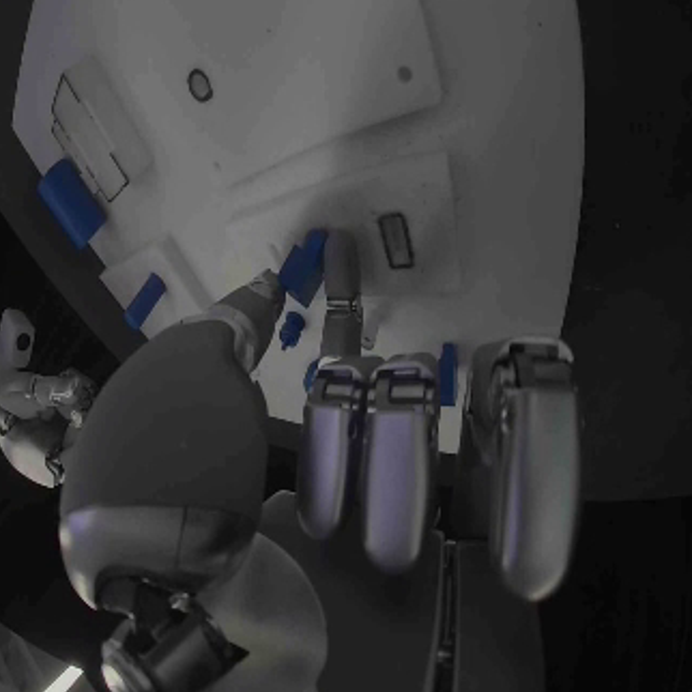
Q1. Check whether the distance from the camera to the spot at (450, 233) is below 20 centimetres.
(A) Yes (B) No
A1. A

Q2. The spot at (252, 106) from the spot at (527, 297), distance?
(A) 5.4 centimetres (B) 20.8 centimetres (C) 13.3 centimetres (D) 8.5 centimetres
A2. C

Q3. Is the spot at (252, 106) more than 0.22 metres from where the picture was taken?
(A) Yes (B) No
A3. B

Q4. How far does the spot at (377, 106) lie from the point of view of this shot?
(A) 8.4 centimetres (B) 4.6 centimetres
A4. A

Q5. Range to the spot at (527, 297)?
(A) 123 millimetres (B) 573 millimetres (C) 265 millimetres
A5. A

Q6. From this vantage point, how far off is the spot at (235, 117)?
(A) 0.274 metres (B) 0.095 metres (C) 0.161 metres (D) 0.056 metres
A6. B

